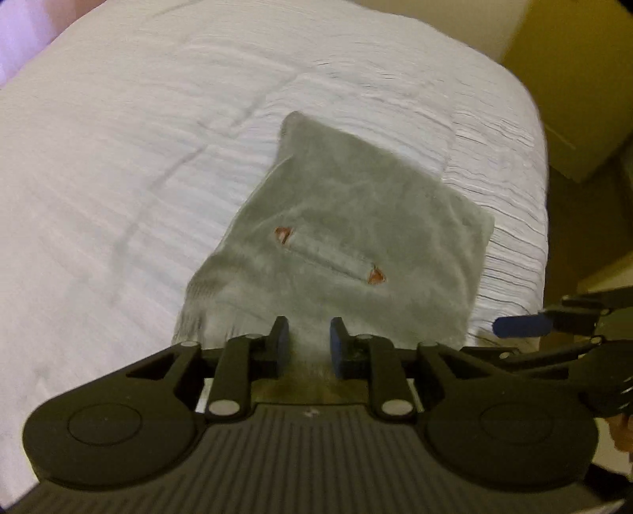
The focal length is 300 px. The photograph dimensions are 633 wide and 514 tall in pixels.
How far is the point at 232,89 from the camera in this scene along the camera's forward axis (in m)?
0.364

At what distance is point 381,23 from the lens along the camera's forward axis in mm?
487

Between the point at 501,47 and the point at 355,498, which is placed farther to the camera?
the point at 501,47

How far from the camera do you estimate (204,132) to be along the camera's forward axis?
332 millimetres

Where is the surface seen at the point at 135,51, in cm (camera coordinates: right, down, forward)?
(-35.8, -42.2, 40.0)

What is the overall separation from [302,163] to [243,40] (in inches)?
14.00

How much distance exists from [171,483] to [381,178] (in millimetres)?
279

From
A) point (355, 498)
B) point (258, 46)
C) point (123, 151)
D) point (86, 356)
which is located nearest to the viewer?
point (355, 498)

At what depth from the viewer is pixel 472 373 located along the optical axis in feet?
0.250

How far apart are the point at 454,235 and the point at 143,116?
1.411 feet

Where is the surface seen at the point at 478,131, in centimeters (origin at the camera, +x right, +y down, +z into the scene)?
(25.5, -19.9, 37.0)

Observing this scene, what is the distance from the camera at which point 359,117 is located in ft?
1.148

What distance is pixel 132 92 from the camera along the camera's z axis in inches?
14.09

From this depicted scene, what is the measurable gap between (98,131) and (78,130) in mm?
56

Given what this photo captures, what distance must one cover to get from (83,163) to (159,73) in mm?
203

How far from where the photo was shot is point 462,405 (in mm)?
58

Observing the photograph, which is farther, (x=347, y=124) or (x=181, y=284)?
(x=347, y=124)

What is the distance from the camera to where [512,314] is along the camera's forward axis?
0.858ft

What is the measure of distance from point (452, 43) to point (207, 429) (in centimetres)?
78.5

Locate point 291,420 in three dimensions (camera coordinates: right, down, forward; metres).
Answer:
(-0.005, 0.036, 0.059)

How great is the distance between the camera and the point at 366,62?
409 mm

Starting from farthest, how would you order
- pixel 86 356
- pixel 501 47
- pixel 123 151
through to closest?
1. pixel 501 47
2. pixel 123 151
3. pixel 86 356

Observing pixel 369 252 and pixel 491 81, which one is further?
pixel 491 81
